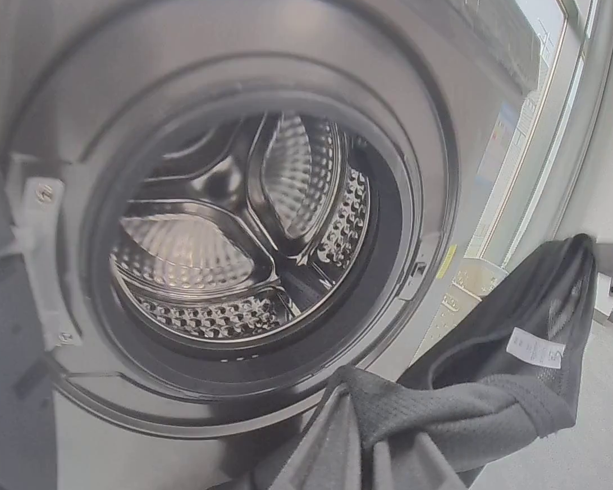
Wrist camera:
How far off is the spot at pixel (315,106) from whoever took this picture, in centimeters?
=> About 20 centimeters
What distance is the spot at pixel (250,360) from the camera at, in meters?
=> About 0.36 meters
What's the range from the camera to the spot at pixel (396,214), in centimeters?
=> About 30 centimeters
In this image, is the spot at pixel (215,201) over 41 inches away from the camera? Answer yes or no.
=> No
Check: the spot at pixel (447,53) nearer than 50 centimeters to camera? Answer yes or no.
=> Yes
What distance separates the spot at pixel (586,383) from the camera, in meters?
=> About 0.86 meters
